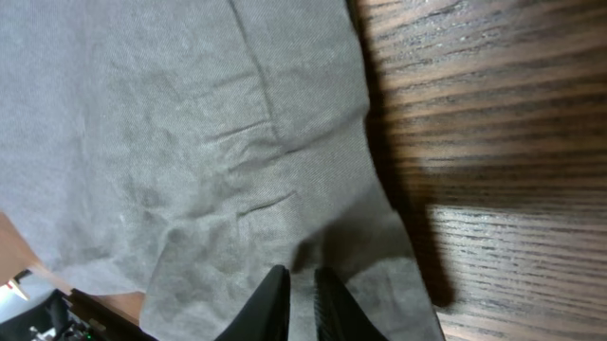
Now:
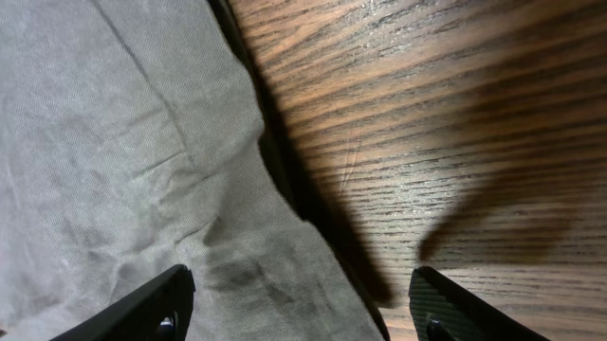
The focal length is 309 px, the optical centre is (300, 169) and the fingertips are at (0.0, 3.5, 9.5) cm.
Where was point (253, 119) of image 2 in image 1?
[357, 96]
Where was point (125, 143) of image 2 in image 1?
[205, 105]
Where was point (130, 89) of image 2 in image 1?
[224, 48]
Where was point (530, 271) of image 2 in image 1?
out of view
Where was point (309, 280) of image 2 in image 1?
[378, 273]
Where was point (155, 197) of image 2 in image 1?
[223, 165]
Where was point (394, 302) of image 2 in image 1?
[454, 308]
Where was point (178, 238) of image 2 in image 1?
[244, 210]
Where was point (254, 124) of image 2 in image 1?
[357, 101]
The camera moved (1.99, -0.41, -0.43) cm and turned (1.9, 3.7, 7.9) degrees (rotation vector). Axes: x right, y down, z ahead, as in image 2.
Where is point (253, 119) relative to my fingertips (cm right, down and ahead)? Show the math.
Match in image 1: (357, 96)
Lens distortion: small
With the camera's turn undone = (357, 96) rotated by (-1.9, -3.7, -7.9) degrees = (327, 102)
Shift in x = 327 − 253 = 74 px
Pixels from centre = 327 − 300 = 27 px
Depth = (focal length × move right − pixels from centre × move ahead) / shift = (309 × 1.99 − 27 × (-0.43)) / 74 = (614.91 − (-11.61)) / 74 = 626.52 / 74 = 8.5 cm
Right of the camera = (x − centre x) × depth / focal length = (253 − 300) × 8.5 / 309 = -1.3 cm
Down from the camera = (y − centre y) × depth / focal length = (119 − 169) × 8.5 / 309 = -1.4 cm
Offset = (right, down, depth) − fingertips = (-1.3, -1.4, 8.5) − (0.0, 3.5, 9.5) = (-1.3, -4.9, -1.0) cm
Between the fingers? no
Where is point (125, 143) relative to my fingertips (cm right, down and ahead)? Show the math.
Match in image 1: (205, 105)
Lens distortion: small
With the camera's turn undone = (205, 105) rotated by (-1.9, -3.7, -7.9) degrees = (176, 129)
Shift in x = 176 − 125 = 51 px
Pixels from centre = 176 − 300 = -124 px
Depth = (focal length × move right − pixels from centre × move ahead) / shift = (309 × 1.99 − (-124) × (-0.43)) / 51 = (614.91 − 53.32) / 51 = 561.59 / 51 = 11.0 cm
Right of the camera = (x − centre x) × depth / focal length = (125 − 300) × 11.0 / 309 = -6.2 cm
Down from the camera = (y − centre y) × depth / focal length = (143 − 169) × 11.0 / 309 = -0.9 cm
Offset = (right, down, depth) − fingertips = (-6.2, -0.9, 11.0) − (0.0, 3.5, 9.5) = (-6.2, -4.4, 1.5) cm
Between the fingers? no
